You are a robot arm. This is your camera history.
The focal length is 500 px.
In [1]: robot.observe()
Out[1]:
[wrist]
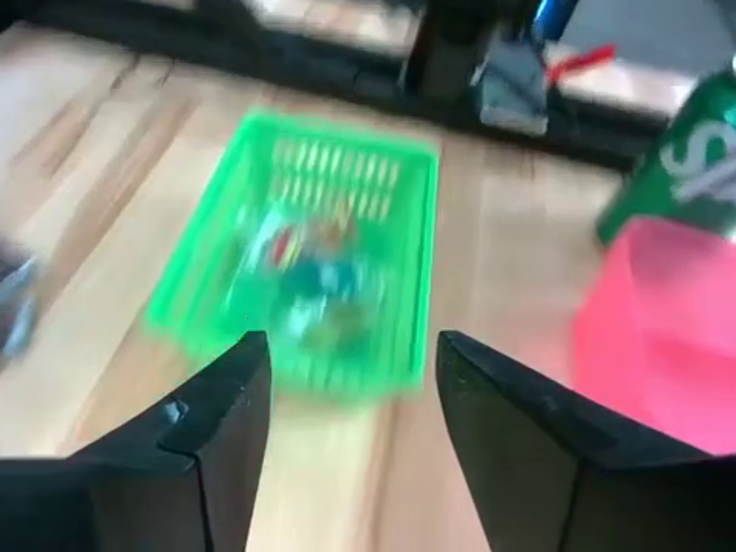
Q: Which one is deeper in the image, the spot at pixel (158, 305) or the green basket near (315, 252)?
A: The green basket near (315, 252)
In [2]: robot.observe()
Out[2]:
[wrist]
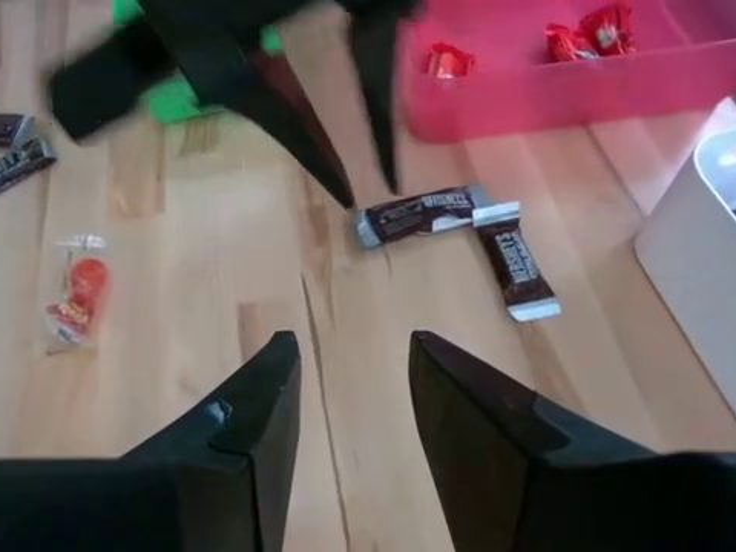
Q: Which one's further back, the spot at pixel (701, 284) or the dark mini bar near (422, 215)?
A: The dark mini bar near (422, 215)
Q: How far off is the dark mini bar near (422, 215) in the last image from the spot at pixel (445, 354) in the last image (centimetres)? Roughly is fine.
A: ~24 centimetres
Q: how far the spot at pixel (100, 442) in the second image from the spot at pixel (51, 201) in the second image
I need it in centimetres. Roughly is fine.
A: ~18 centimetres
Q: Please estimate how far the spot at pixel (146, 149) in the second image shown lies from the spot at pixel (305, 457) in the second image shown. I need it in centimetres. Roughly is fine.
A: ~25 centimetres
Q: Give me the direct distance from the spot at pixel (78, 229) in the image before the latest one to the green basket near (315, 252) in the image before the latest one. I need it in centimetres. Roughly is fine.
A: ~14 centimetres
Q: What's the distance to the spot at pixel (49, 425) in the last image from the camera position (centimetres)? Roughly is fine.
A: ~27 centimetres
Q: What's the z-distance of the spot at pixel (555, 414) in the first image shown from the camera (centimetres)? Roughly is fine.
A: ~7 centimetres
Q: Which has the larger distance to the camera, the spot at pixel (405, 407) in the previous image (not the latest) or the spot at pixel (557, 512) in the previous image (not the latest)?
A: The spot at pixel (405, 407) in the previous image (not the latest)
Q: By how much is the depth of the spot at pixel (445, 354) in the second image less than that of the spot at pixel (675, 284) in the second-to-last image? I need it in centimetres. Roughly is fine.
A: 20 centimetres
